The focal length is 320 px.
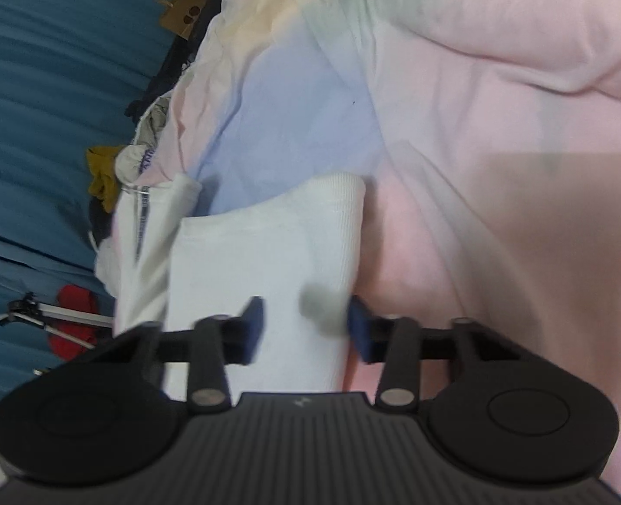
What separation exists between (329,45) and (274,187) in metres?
0.134

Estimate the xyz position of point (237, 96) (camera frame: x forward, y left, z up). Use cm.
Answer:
(33.4, 8.4, 17.8)

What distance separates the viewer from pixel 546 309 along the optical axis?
99 mm

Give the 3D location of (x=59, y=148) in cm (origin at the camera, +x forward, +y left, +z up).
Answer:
(111.5, 117.4, 46.1)

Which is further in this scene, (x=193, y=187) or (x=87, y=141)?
(x=87, y=141)

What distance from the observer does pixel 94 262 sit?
134.5 cm

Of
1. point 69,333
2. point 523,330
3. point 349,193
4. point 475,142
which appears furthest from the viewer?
point 69,333

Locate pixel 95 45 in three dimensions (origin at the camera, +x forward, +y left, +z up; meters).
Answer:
(1.053, 1.035, 0.971)

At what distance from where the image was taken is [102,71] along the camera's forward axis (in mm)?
1126

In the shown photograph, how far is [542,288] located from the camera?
0.337 ft

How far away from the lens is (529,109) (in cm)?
11.1

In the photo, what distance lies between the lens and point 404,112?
17.8cm

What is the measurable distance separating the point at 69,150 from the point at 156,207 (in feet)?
4.103

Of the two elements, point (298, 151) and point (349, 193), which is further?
point (298, 151)

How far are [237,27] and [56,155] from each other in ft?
4.287

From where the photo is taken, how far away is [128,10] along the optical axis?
42.46 inches

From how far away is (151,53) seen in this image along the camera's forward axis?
1237 mm

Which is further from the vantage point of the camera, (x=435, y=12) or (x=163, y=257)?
(x=163, y=257)

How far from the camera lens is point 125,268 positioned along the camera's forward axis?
0.459 meters

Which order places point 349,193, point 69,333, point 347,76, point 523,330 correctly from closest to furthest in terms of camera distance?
point 523,330
point 349,193
point 347,76
point 69,333

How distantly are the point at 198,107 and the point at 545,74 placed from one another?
17.17 inches

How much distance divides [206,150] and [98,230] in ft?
3.696

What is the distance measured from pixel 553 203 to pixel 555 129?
0.033 m
